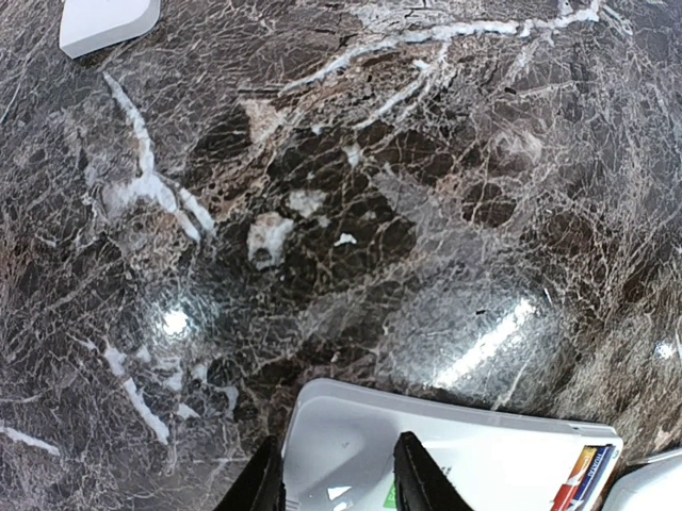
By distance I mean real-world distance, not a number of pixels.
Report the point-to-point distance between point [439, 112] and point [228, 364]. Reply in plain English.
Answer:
Straight line: 10.3 cm.
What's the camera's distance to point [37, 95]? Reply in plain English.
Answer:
It's 9.6 cm away.
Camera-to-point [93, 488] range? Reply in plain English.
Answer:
The camera is 10.5 cm from point [93, 488].
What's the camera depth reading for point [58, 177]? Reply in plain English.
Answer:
Looks like 9.9 cm.
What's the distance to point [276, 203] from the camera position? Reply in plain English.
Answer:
Depth: 10.5 cm.
